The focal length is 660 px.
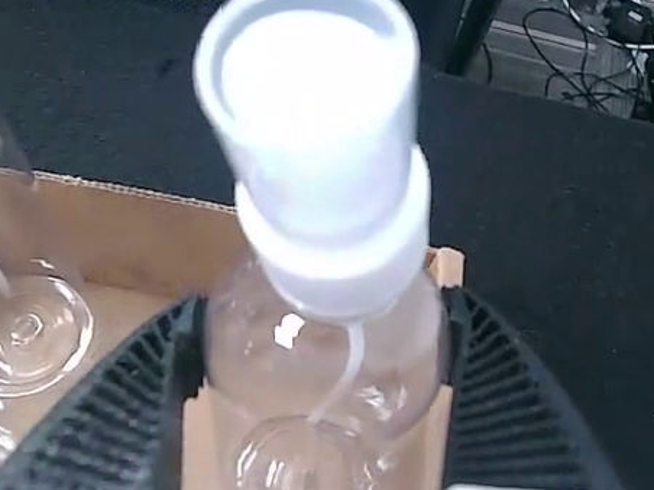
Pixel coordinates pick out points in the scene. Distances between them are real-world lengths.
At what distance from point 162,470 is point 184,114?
0.18m

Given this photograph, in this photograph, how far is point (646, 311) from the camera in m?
0.21

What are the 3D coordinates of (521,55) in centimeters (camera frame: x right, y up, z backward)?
(34.2, 33.4, -115.6)

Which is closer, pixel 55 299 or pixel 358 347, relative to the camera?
pixel 358 347

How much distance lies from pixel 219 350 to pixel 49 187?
0.09m

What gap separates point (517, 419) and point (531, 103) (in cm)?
18.8

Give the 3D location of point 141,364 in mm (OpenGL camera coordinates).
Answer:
(-30, -19, -105)

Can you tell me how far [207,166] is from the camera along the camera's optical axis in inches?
9.14

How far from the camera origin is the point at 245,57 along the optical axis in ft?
0.23

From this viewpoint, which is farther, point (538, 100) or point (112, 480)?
point (538, 100)

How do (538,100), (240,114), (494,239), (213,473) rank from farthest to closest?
(538,100)
(494,239)
(213,473)
(240,114)

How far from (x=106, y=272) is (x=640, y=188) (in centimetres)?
18.6

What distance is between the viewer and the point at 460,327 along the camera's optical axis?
0.11 meters

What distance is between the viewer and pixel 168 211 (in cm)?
17.4

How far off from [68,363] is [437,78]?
172mm

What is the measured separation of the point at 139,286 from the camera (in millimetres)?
201

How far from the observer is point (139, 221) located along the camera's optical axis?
179 mm

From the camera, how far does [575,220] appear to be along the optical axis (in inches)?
9.07

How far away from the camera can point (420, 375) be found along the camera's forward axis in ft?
0.36

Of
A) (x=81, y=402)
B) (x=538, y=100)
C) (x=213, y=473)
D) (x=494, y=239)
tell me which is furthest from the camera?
(x=538, y=100)

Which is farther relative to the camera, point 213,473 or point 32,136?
point 32,136

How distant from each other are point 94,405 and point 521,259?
0.525ft

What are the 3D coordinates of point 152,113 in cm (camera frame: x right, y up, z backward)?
(-6.6, 5.0, -24.5)
